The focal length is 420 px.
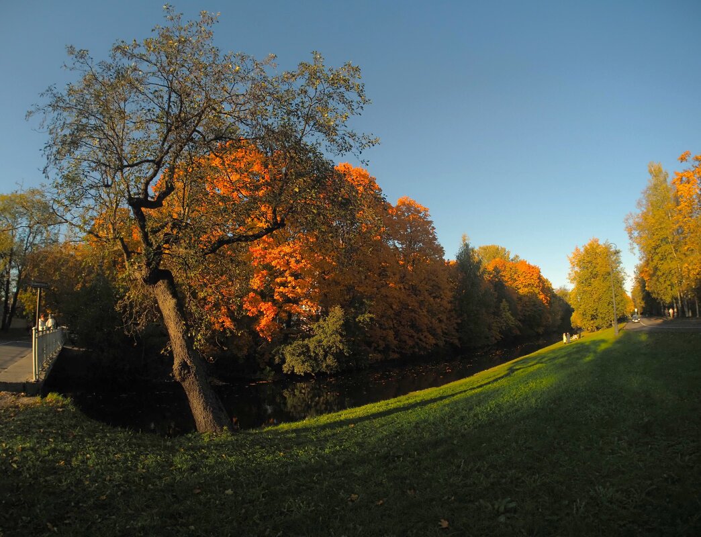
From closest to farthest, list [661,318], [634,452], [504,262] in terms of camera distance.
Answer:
[634,452] → [661,318] → [504,262]

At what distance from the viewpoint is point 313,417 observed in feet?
51.2

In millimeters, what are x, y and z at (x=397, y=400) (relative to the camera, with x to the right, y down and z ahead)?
(1718, 4858, 15586)

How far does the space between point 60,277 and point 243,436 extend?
27.1 meters

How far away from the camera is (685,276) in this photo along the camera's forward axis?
2845 cm

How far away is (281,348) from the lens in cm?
2630

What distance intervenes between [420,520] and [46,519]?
4.01m

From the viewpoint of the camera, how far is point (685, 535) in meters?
3.95

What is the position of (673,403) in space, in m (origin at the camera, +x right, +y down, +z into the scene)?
(6.08, 2.53, 7.96)

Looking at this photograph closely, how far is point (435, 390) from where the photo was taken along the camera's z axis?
1767 cm

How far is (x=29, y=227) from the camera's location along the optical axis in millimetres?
9734

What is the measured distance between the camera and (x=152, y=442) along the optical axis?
839 centimetres

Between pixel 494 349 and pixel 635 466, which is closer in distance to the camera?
pixel 635 466

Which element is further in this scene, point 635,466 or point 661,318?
point 661,318

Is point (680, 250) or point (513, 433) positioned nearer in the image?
point (513, 433)

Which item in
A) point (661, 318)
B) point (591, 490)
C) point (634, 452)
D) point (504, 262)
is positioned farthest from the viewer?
point (504, 262)

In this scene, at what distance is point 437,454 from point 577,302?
1293 inches

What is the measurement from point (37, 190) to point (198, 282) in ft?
13.7

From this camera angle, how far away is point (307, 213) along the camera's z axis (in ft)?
33.2

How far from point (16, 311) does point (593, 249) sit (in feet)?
179

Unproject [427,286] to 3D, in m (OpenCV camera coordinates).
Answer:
(6.32, 1.52, 34.78)

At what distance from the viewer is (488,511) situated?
15.5 feet

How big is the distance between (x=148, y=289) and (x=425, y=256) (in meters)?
26.7
